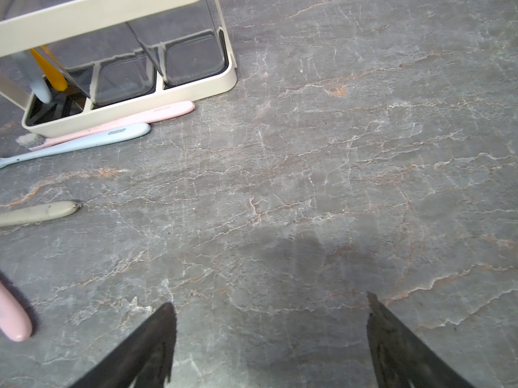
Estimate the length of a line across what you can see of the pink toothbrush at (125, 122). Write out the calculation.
Actual size ~ 18.4 cm
Endpoints: (20, 144), (194, 108)
Size in the image = sqrt((194 - 20)**2 + (144 - 108)**2) = 178 px
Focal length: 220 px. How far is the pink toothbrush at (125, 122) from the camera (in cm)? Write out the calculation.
Depth = focal length * actual size / size in the image = 220 * 18.4 / 178 = 22.7 cm
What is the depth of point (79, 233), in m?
0.195
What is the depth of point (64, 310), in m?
0.170
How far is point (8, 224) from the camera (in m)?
0.201
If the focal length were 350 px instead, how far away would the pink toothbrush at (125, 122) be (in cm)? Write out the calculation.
Depth = focal length * actual size / size in the image = 350 * 18.4 / 178 = 36.2 cm
